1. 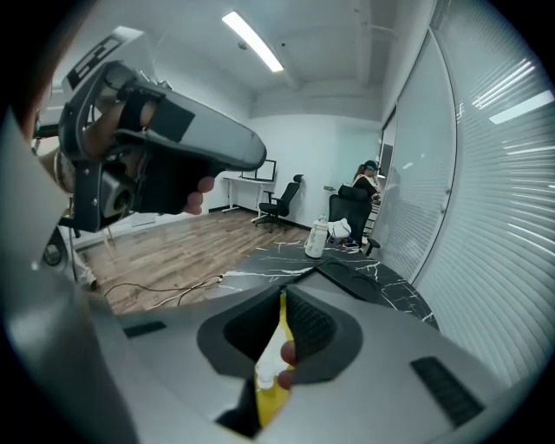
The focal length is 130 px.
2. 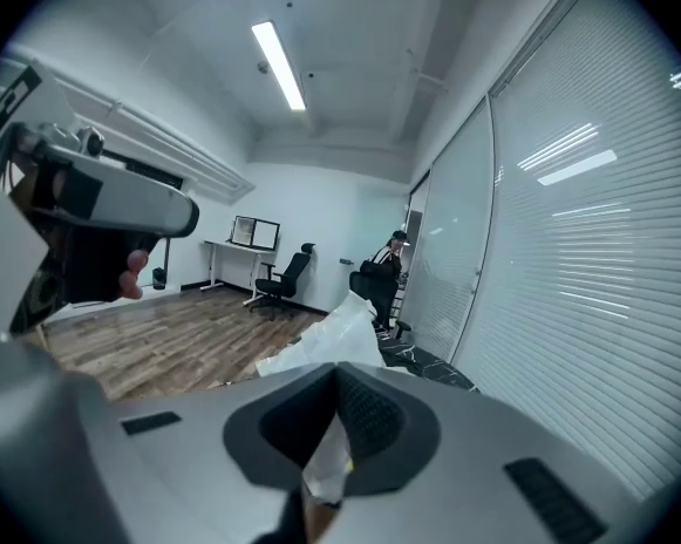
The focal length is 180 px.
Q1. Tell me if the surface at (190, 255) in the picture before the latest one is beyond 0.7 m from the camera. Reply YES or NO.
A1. YES

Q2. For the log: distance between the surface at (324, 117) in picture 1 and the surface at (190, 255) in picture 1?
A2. The real-world distance between the surface at (324, 117) in picture 1 and the surface at (190, 255) in picture 1 is approximately 3.39 m.

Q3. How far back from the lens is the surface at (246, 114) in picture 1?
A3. The distance between the lens and the surface at (246, 114) in picture 1 is 2.84 m.

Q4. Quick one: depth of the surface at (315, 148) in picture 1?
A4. Looking through the camera, the surface at (315, 148) in picture 1 is about 2.43 m away.

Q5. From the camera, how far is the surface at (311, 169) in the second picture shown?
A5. The camera is separated from the surface at (311, 169) in the second picture shown by 2.89 m.

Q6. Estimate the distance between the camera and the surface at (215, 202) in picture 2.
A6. The surface at (215, 202) in picture 2 appears at a camera distance of 2.70 m.

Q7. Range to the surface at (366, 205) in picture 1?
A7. The distance between the lens and the surface at (366, 205) in picture 1 is 1.40 m.

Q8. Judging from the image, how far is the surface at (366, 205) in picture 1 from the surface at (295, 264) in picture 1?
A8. The segment joining the surface at (366, 205) in picture 1 and the surface at (295, 264) in picture 1 has a length of 1.34 m.

